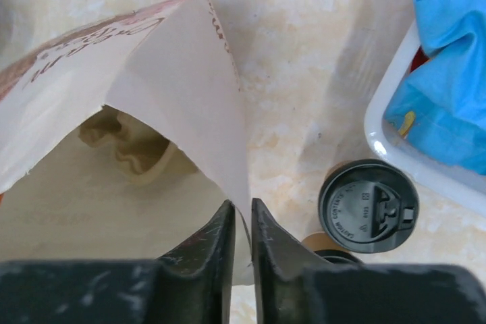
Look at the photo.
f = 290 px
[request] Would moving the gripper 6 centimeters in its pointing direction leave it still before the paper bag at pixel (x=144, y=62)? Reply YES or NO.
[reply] NO
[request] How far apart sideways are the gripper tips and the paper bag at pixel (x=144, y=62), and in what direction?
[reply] Left: 1.6 inches
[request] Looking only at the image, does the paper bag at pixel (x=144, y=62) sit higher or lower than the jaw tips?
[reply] Higher
